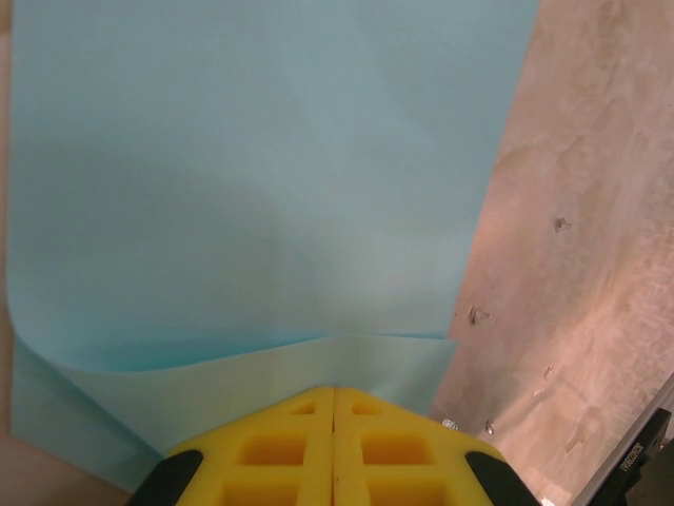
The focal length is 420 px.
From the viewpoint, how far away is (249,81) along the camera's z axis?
2.53 inches

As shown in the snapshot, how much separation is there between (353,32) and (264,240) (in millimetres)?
40

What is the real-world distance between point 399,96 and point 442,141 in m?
0.02

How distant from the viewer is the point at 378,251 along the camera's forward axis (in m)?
0.09

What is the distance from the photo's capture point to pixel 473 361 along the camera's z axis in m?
0.13

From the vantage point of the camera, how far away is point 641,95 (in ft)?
0.54

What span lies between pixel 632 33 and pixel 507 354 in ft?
0.40

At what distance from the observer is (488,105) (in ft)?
0.34

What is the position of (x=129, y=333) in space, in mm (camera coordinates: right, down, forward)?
(-31, 12, 64)

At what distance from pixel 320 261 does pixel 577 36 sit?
0.354 feet

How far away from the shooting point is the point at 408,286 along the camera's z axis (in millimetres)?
101

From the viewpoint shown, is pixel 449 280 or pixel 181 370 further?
pixel 449 280

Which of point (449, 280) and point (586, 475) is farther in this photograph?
point (586, 475)

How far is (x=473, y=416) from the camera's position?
145mm

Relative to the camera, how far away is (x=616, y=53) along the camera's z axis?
141 mm

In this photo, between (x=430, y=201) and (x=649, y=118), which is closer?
(x=430, y=201)

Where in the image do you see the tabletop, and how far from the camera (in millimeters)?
[590, 211], 164 millimeters

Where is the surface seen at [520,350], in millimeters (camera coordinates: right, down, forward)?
(72, 36, 156)
